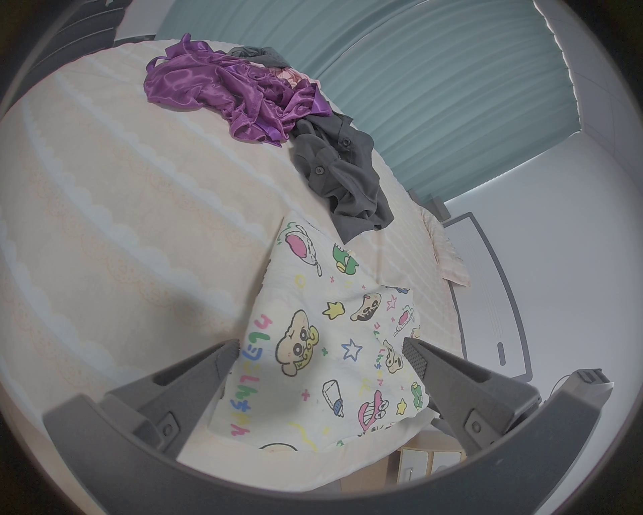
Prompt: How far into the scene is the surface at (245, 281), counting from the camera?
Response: Approximately 14 cm

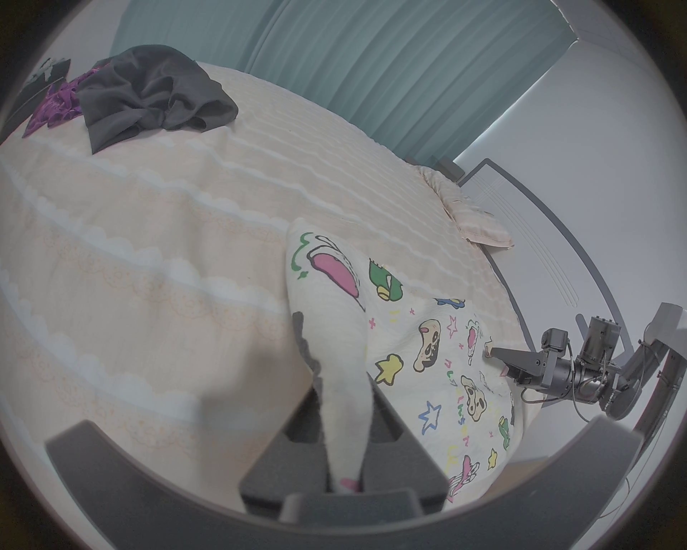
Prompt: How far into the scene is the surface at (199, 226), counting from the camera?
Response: Approximately 12 cm

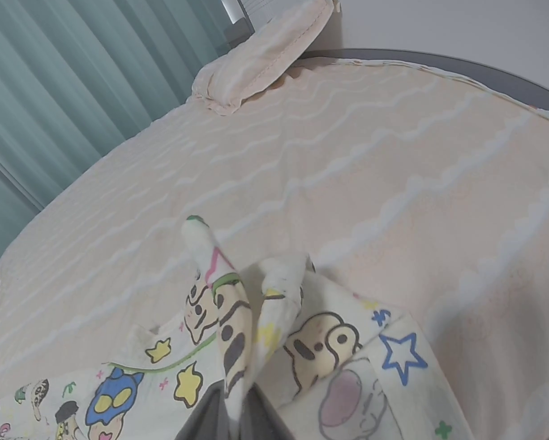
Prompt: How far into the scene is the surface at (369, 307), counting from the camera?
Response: Approximately 11 cm

